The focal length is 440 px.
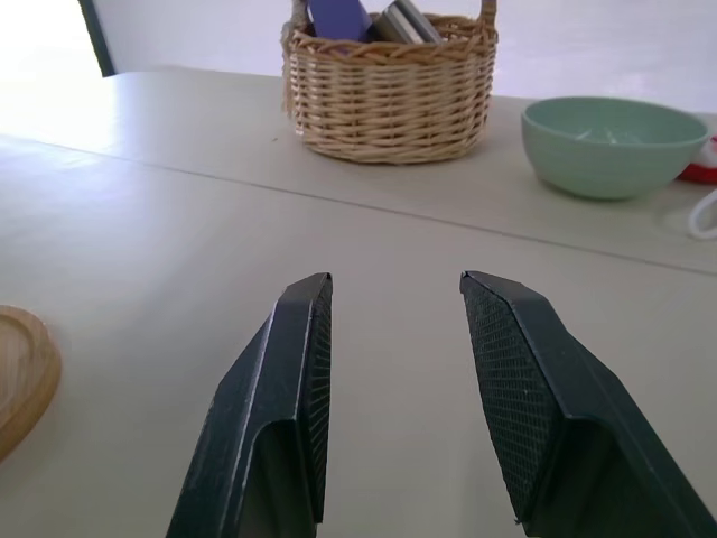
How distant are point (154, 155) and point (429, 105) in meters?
0.276

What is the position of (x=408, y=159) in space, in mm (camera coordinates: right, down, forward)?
(49, -96, 389)

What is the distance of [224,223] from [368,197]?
0.370ft

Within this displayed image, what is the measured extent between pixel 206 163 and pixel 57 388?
272 mm

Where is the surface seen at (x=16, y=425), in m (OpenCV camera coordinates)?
(-0.136, 0.063, 0.177)

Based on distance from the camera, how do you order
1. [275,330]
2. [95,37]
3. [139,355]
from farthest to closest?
[95,37] → [139,355] → [275,330]

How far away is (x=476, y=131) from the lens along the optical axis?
0.412m

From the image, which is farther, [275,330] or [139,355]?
[139,355]

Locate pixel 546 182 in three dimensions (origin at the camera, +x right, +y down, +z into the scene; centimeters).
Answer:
(16.1, -7.2, 36.5)

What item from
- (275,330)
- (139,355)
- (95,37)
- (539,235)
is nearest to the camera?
(275,330)

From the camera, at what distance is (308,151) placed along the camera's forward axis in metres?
0.435

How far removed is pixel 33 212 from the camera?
350mm

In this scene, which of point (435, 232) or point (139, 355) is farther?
point (435, 232)

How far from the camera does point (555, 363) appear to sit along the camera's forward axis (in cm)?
6.4

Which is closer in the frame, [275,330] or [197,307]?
[275,330]

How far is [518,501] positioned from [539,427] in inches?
0.66

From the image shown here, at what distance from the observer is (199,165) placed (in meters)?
0.420

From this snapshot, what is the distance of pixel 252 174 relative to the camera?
39.6 cm

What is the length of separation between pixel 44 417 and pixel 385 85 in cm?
31.2

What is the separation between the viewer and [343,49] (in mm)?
353

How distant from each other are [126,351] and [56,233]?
0.157 metres

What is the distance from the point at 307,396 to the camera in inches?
2.46

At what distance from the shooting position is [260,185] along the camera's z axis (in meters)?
0.379
